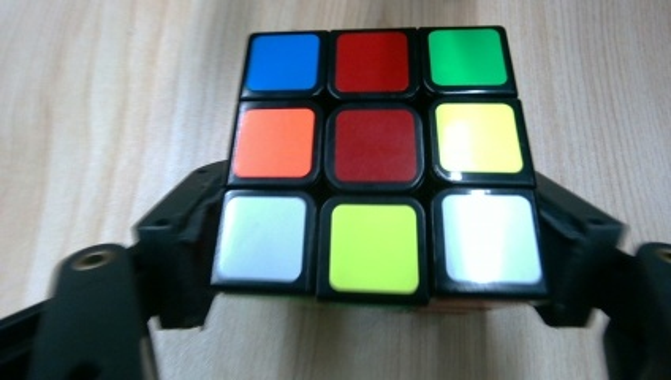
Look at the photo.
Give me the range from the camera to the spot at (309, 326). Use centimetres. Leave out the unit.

10.7

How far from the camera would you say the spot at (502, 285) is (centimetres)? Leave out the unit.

4.9

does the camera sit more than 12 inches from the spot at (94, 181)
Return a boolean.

false

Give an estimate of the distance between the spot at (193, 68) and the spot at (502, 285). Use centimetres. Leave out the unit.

14.3

